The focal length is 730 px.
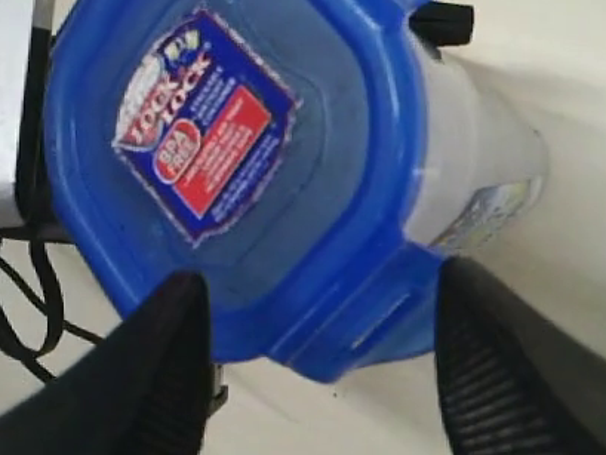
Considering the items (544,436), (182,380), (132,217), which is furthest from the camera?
(132,217)

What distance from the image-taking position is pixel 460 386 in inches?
4.18

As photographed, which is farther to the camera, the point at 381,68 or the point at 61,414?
the point at 381,68

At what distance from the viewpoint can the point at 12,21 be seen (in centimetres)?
16.4

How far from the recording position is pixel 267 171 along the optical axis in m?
0.131

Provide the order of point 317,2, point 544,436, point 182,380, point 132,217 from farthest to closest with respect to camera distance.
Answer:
point 132,217
point 317,2
point 182,380
point 544,436

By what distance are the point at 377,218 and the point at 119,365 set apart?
5.2cm

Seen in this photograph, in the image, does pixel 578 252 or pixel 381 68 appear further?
pixel 578 252

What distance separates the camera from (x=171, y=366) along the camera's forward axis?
0.093 meters

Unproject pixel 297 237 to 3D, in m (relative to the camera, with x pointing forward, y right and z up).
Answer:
(0.130, -0.001, -0.002)

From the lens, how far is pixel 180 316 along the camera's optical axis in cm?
9.9

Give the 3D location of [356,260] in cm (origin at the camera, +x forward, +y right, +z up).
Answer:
(12.5, 0.9, -0.5)

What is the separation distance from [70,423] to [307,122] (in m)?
0.070

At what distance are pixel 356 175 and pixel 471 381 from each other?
3.9cm

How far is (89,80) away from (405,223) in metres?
0.069

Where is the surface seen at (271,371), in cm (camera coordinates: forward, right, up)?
(34.3, -1.4, -6.5)

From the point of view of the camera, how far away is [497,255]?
298mm

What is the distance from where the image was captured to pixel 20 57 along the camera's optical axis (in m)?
0.165

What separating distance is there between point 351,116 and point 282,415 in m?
0.242

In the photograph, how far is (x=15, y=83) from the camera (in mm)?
165

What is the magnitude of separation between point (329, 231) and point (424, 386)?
20.1 centimetres

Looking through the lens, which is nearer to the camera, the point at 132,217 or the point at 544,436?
the point at 544,436

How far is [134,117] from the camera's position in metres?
0.141
